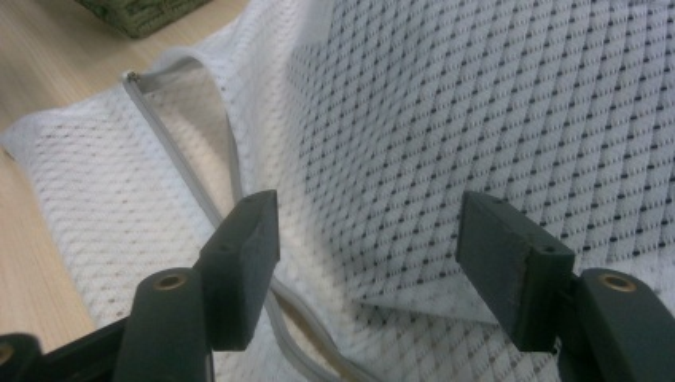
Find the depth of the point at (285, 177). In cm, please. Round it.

17 centimeters

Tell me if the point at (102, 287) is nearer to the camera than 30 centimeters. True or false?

true

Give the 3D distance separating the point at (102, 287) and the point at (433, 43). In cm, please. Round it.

17 centimeters

